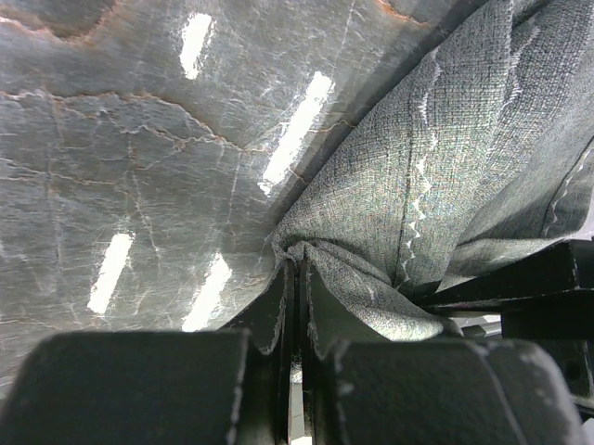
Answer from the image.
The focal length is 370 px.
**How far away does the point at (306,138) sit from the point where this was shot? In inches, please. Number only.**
5.0

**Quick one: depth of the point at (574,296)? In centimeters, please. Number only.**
15.1

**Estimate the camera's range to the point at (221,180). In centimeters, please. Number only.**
12.1

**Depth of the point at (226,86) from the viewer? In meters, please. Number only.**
0.101

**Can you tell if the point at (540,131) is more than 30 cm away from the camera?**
No.

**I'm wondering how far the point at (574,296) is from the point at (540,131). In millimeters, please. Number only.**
72

